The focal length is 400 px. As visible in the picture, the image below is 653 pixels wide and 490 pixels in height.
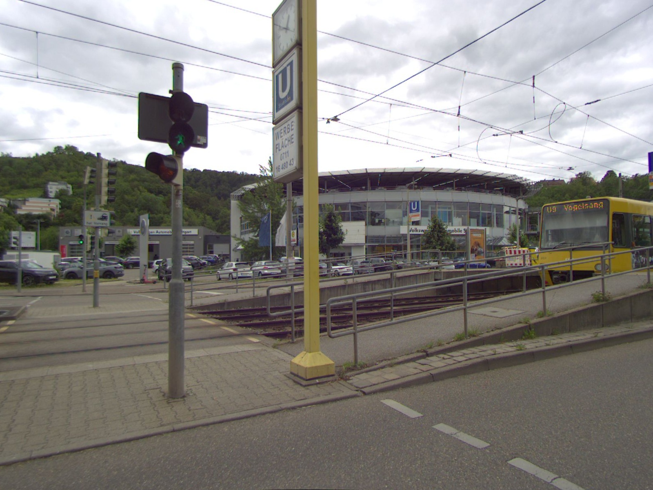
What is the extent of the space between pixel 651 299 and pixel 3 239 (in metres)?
51.9

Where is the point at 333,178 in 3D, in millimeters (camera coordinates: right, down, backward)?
(986, -9749, -61422)

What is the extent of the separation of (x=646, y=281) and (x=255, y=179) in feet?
153

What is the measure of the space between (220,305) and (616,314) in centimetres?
1037

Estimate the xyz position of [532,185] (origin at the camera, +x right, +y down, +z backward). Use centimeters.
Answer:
(3478, -962, -6941)

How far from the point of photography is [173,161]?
13.1ft

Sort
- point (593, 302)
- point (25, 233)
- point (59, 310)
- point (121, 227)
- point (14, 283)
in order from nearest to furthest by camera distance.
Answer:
point (593, 302), point (59, 310), point (14, 283), point (25, 233), point (121, 227)

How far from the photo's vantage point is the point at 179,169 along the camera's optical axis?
4076 millimetres

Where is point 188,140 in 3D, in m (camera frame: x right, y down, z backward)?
(-1.41, -1.02, -4.06)

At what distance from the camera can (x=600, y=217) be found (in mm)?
14161

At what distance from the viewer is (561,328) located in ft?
24.3

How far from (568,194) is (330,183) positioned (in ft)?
169

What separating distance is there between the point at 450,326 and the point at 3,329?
355 inches

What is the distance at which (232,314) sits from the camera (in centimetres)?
1040

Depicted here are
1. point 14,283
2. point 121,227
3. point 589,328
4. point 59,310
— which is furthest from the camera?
point 121,227

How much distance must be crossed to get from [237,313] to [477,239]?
16.2 metres

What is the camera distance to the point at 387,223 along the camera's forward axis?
54141 mm

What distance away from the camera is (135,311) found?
1093 centimetres

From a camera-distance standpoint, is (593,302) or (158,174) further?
(593,302)

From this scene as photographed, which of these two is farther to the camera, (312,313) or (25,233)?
(25,233)

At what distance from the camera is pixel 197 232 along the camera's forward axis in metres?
75.0

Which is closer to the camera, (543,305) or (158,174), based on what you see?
(158,174)

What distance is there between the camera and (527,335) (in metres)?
6.88
